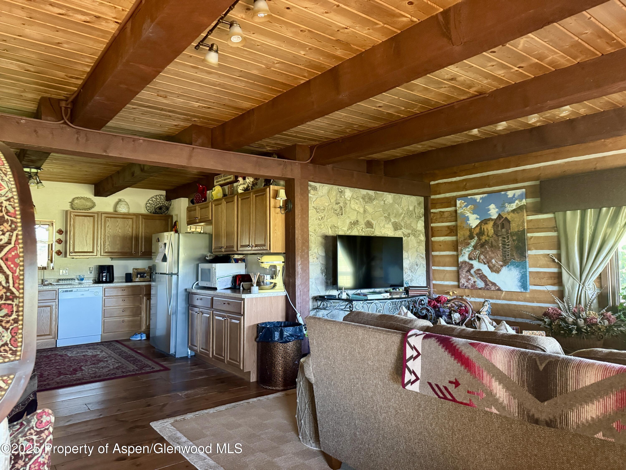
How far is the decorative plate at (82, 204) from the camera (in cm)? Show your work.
Opposite edges: (69, 202), (95, 204)
Real span ≈ 44.4 cm
Span in the image = √((95 − 69)² + (204 − 202)²) = 26 px
Focal length ≈ 430 px
Depth = focal length × real span / span in the image = 430 × 44.4 / 26 = 734.3 cm
